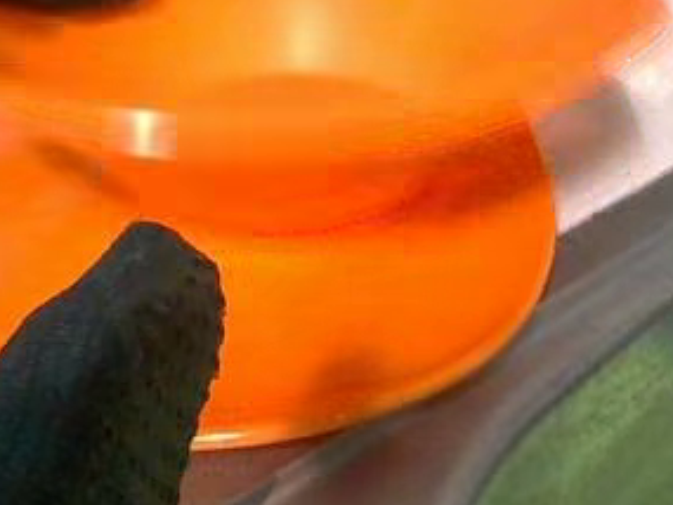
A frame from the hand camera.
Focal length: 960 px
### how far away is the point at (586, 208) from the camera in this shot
10.8 inches

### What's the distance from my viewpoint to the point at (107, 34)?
11.0 inches

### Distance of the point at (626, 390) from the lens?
9.5 inches

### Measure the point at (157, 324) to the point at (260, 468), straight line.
4.4 inches

